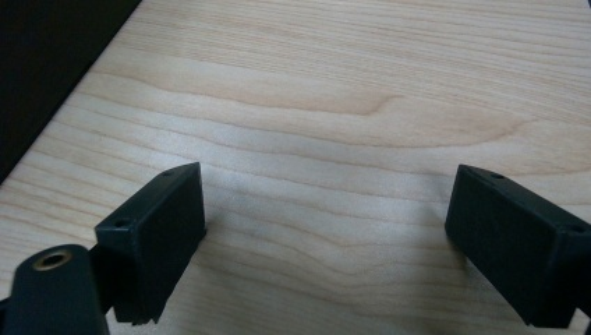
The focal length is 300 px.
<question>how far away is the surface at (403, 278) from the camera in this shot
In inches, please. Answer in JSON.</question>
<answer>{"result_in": 3.7}</answer>
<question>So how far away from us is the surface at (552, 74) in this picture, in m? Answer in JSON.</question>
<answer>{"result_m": 0.130}</answer>
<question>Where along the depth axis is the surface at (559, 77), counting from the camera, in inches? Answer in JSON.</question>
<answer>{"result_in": 5.1}</answer>
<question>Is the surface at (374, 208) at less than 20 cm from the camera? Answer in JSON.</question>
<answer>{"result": true}</answer>
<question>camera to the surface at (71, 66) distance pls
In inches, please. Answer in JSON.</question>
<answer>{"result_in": 4.9}</answer>
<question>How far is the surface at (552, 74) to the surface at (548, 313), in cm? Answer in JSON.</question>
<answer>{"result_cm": 11.5}</answer>
